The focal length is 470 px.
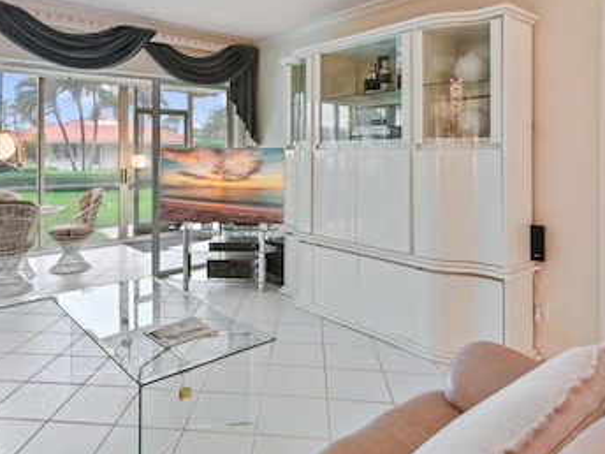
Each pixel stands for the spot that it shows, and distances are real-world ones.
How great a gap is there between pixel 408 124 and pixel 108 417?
2375mm

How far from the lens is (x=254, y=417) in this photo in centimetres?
236

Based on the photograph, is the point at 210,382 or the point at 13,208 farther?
the point at 13,208

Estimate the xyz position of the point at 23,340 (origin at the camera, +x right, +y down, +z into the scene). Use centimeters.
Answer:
(-190, 76, 310)

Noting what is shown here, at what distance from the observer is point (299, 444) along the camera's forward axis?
7.15 feet

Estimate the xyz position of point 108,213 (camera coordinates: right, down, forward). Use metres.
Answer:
(-2.64, -0.19, 6.09)

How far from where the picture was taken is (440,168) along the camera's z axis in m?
2.95

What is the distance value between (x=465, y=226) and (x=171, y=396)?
1.92 metres

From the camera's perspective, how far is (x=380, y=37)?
3106 mm

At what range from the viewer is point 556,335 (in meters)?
3.08

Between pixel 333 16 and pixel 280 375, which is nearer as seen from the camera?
pixel 280 375

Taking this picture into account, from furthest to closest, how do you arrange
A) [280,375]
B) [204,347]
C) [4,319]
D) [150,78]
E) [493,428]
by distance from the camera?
[150,78], [4,319], [280,375], [204,347], [493,428]

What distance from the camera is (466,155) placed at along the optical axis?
9.55 ft

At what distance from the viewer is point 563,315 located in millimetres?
3033

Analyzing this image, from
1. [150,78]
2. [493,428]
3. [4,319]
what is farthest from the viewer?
[150,78]

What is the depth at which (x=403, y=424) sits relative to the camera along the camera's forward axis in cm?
146

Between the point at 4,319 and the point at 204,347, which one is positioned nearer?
the point at 204,347

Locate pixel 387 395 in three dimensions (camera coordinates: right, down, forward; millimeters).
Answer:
(423, 855, 2639)

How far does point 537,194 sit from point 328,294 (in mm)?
1563

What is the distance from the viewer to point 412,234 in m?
3.09

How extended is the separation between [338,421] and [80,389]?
1363mm

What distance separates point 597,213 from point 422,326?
45.8 inches

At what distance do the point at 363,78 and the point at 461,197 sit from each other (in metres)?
1.17
